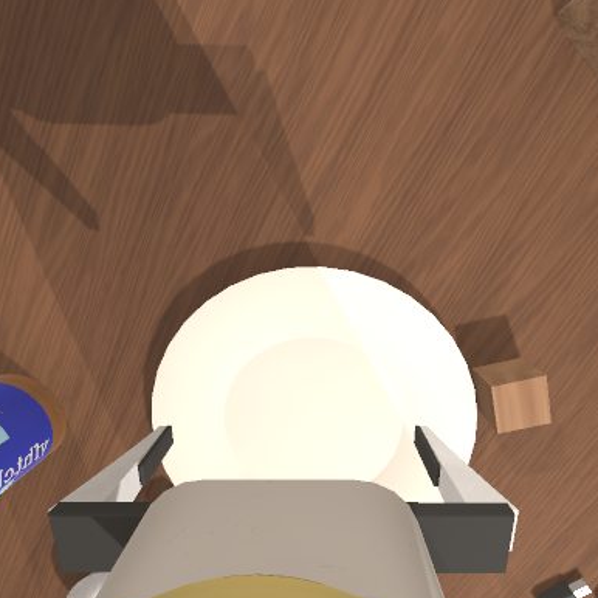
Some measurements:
> How far is the plug from where the fingertips are, in m?
Around 0.28 metres.
> Should the end effector go left or right so it's aligned with the cube at (512,395)?
Right.
> Operator question: is the spot at pixel (507,10) on the right of the gripper?
Yep.
> Compute the lateral displacement of the plate at (313,384) from the center of the fingertips. (Unit: m)
0.01 metres to the right.
> As viewed from the wrist camera, by how much is the spot at pixel (507,10) above or below the gripper's line, in m?
0.20 metres up.
> Project the fingertip-to-plate at (313,384) vector onto the approach axis: how long is it, in m?
Around 0.09 metres.
